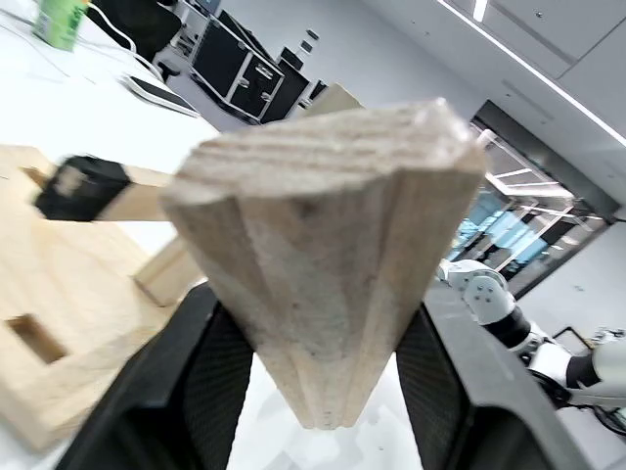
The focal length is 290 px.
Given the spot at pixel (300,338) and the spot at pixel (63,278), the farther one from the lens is the spot at pixel (63,278).
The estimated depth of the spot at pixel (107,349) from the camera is 18.8 cm.
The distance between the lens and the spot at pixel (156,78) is 75.8 cm.
